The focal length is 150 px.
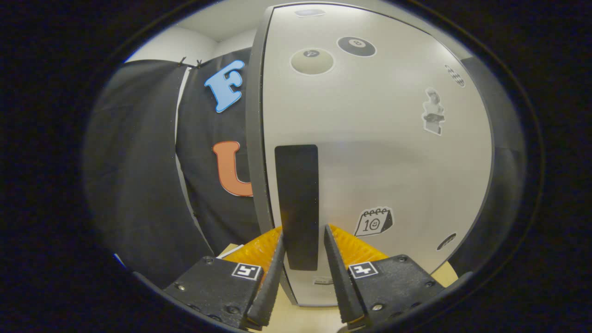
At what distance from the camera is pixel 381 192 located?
137 millimetres

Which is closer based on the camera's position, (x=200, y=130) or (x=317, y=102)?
(x=317, y=102)

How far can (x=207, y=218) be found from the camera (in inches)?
28.01

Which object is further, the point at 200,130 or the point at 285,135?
the point at 200,130

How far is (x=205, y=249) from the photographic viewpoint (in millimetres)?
720

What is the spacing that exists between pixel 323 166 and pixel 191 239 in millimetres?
968

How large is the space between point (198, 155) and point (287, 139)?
733mm

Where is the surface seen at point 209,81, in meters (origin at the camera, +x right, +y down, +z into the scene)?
(-0.540, -0.624, 0.616)

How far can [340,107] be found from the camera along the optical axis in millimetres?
123

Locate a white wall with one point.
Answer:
(175, 44)

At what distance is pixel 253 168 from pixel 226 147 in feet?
1.935

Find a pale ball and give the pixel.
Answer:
[312,61]

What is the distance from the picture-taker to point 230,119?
2.078 feet

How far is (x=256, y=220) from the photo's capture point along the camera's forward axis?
645mm

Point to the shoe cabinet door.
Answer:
[374,152]

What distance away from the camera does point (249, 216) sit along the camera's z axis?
0.649 meters

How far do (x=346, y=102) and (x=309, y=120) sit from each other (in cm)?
4.0

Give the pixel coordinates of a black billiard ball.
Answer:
[356,46]

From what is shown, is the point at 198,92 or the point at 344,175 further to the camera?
the point at 198,92

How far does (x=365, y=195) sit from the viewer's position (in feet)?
0.459

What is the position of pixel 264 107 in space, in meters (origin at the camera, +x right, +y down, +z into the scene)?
(-0.034, -0.071, 0.128)
